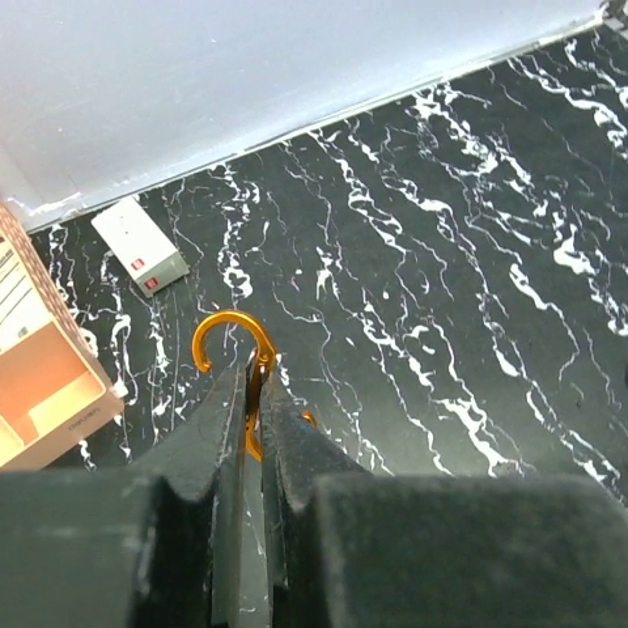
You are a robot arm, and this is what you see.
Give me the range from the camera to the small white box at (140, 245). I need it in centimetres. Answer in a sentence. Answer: In this image, the depth of the small white box at (140, 245) is roughly 53.4 cm.
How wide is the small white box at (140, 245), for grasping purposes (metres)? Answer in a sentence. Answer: To fit around the small white box at (140, 245), the fingers should spread 0.053 m.
